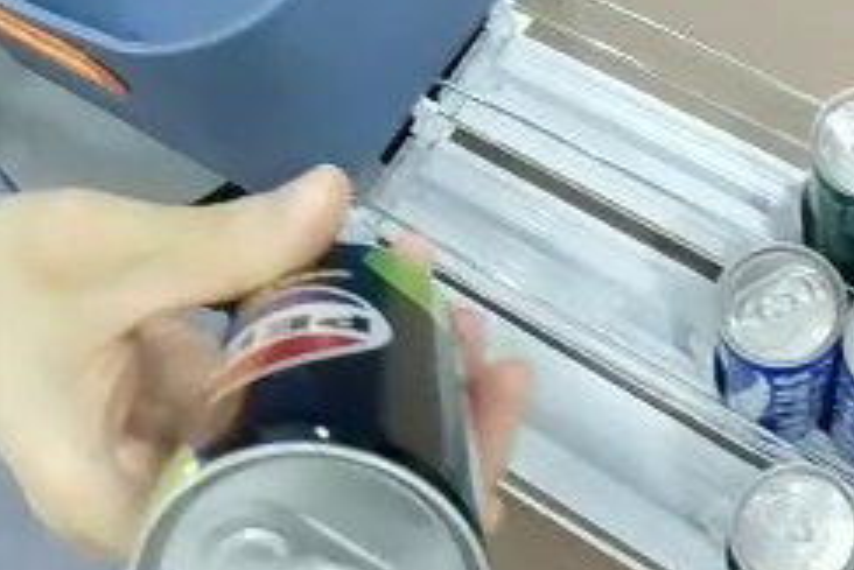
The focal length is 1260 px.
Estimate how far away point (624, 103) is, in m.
0.68
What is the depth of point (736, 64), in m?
0.68
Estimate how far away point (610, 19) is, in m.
0.71
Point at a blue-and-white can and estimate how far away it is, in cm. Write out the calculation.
Position in the image: (778, 295)
Edges: (715, 339), (838, 347)
Size in the image = sqrt((838 - 715)^2 + (347 - 339)^2) = 123 px
Real size: about 4.8 cm
Depth = focal length * real size / size in the image = 1260 * 4.8 / 123 = 49.2 cm
